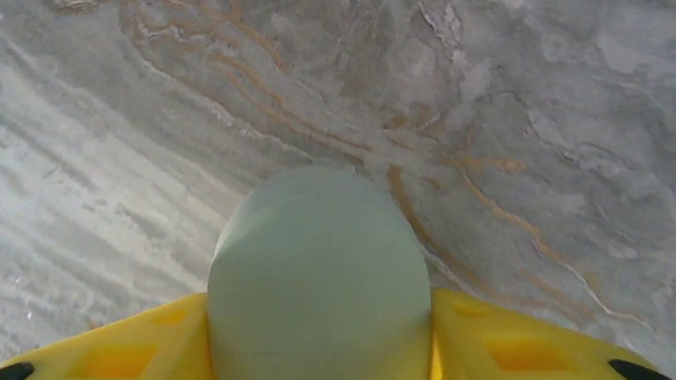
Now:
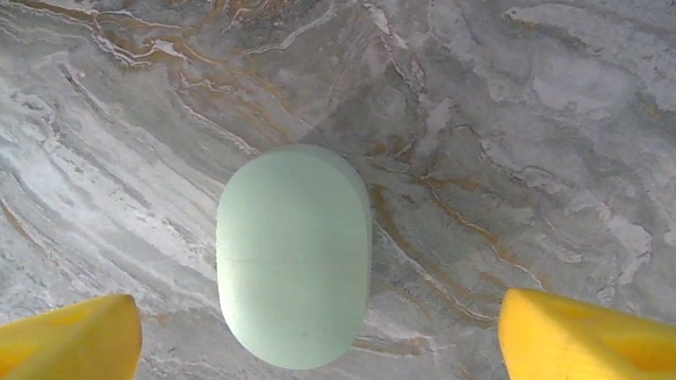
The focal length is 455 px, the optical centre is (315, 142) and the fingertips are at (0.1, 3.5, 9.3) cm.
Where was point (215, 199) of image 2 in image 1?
[185, 182]
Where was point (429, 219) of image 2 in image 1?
[457, 207]
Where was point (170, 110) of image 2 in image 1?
[123, 67]
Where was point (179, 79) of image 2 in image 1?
[135, 25]
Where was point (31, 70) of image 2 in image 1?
out of view
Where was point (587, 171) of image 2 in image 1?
[654, 150]
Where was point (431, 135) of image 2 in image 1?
[466, 103]
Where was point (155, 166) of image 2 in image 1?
[104, 140]
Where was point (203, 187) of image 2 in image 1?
[169, 167]
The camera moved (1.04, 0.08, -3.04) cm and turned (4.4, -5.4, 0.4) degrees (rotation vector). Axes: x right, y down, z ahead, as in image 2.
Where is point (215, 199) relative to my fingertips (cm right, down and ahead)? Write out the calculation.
Match in image 1: (185, 182)
Lens distortion: small
With the camera's turn undone = (185, 182) rotated by (-4.4, 5.4, -0.4) degrees = (230, 217)
Shift in y = 217 − 199 = 18 px
Pixels from centre = 217 − 142 = 75 px
Depth = (focal length × move down − pixels from centre × move ahead) ÷ shift = (455 × 0.08 − 75 × (-3.04)) ÷ 18 = (36.4 − (-228)) ÷ 18 = 264.4 ÷ 18 = 14.7 cm
Right of the camera = (x − centre x) × depth ÷ focal length = (215 − 315) × 14.7 ÷ 455 = -3.2 cm
Down from the camera = (y − centre y) × depth ÷ focal length = (199 − 142) × 14.7 ÷ 455 = 1.8 cm
From the fingertips = (right, down, depth) − fingertips = (-3.2, 1.8, 14.7) − (0.1, 3.5, 9.3) = (-3.3, -1.7, 5.4) cm
Would the fingertips close on that exact spot? no
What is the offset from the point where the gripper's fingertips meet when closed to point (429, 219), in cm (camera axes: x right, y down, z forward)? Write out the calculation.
Match in image 1: (457, 207)
Lens distortion: small
With the camera's turn undone = (457, 207) rotated by (-4.4, 5.4, -0.4) degrees = (509, 245)
Shift in x = 509 − 429 = 80 px
Pixels from centre = 509 − 315 = 194 px
Depth = (focal length × move right − pixels from centre × move ahead) ÷ shift = (455 × 1.04 − 194 × (-3.04)) ÷ 80 = (473.2 − (-589.76)) ÷ 80 = 1062.96 ÷ 80 = 13.3 cm
Right of the camera = (x − centre x) × depth ÷ focal length = (429 − 315) × 13.3 ÷ 455 = 3.3 cm
Down from the camera = (y − centre y) × depth ÷ focal length = (219 − 142) × 13.3 ÷ 455 = 2.3 cm
From the fingertips = (right, down, depth) − fingertips = (3.3, 2.3, 13.3) − (0.1, 3.5, 9.3) = (3.2, -1.2, 4.0) cm
Would the fingertips close on that exact spot? no
